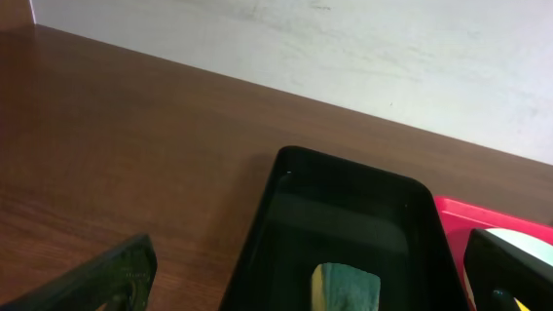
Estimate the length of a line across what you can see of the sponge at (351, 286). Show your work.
True size ≈ 5.6 cm
Opposite edges: (312, 286), (380, 286)
Size in pixels = 380 - 312 = 68 px
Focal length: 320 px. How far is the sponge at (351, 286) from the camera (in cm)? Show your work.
Distance = focal length · true size / size in pixels = 320 · 5.6 / 68 = 26.4 cm
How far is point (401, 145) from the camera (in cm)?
55.5
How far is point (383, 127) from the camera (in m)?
0.597
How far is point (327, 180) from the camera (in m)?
0.392
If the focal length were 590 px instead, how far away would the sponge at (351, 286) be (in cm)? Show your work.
Distance = focal length · true size / size in pixels = 590 · 5.6 / 68 = 48.6 cm
